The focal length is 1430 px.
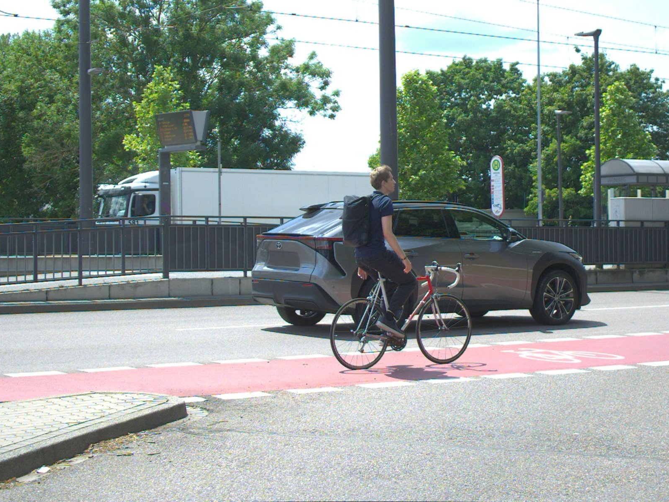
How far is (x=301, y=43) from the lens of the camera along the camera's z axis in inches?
2948

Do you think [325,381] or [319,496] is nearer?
[319,496]

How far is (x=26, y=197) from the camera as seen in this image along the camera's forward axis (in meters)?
77.4

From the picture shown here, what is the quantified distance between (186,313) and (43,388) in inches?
337

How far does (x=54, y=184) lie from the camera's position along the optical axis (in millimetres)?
74727

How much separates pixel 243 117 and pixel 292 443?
204 ft

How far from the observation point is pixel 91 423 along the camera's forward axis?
971 cm

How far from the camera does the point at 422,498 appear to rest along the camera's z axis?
782 centimetres

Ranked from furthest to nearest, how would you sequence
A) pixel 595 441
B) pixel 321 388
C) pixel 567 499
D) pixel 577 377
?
pixel 577 377 → pixel 321 388 → pixel 595 441 → pixel 567 499

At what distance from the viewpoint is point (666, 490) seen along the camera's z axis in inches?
315

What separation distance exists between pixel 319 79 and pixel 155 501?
67572mm

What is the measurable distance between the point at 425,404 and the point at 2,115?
68598 mm

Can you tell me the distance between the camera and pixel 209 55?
70607 mm

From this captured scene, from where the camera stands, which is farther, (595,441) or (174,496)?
(595,441)

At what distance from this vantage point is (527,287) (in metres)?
18.1

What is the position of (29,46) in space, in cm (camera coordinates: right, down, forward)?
(-1650, -1097, 7770)

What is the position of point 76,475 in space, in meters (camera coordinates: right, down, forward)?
(-1.50, 1.30, 8.37)

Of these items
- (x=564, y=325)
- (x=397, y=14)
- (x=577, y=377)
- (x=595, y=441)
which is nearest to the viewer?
(x=595, y=441)

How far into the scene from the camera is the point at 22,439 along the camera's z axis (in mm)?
9156

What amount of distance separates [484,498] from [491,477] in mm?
489

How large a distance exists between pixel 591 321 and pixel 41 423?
37.5 ft

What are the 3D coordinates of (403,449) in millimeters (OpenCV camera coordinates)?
(452, 1290, 9359)

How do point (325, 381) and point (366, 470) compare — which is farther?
point (325, 381)
